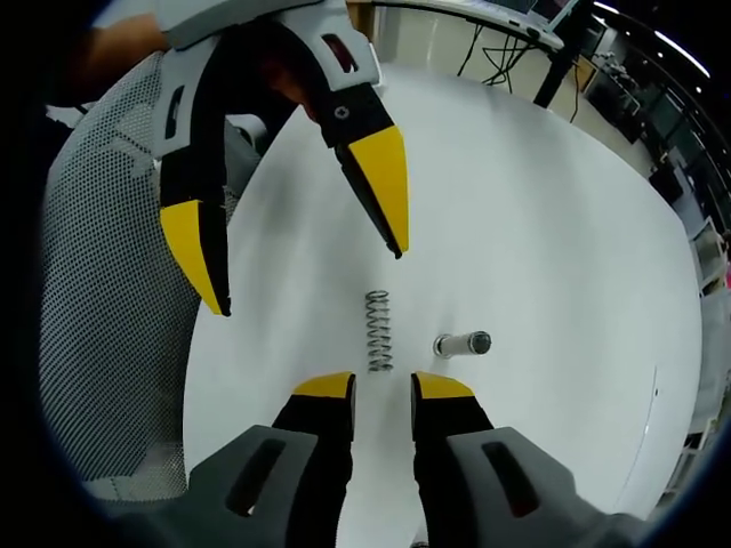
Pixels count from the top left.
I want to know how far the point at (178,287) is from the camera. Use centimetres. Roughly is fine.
17 cm

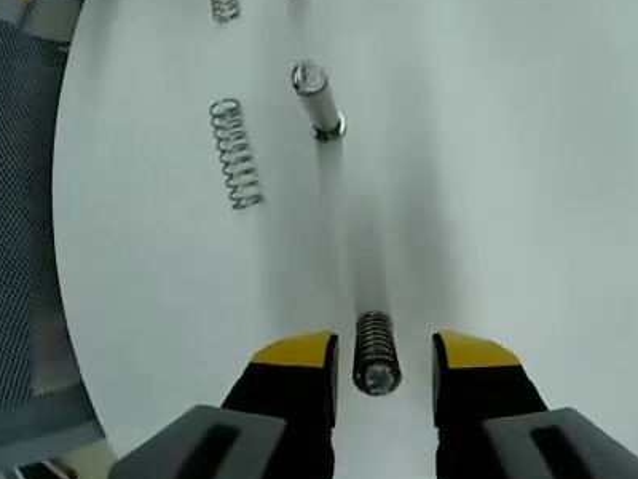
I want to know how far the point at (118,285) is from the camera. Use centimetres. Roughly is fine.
17 cm

